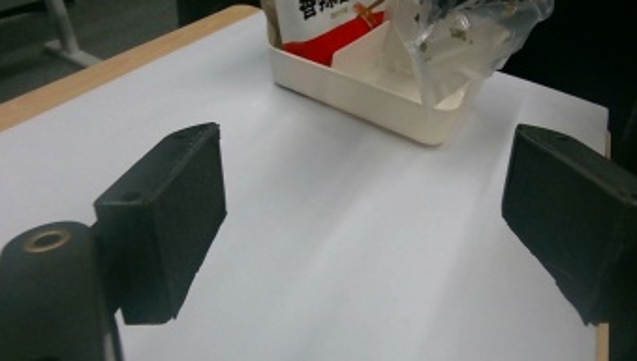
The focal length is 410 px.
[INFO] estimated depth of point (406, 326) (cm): 27
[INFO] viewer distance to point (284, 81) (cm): 46
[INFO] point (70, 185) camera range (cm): 34
